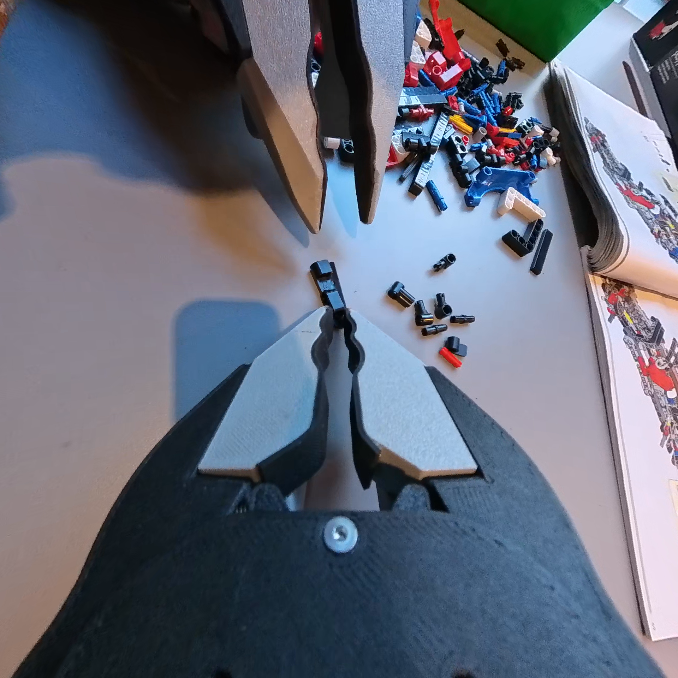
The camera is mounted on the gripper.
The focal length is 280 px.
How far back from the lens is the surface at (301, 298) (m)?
0.153
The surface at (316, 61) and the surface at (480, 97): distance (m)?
0.150
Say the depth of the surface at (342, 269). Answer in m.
0.166
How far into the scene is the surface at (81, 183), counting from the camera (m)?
0.132
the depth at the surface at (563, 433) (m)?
0.189
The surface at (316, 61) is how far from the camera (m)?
0.199
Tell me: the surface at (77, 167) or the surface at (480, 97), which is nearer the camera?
surface at (77, 167)
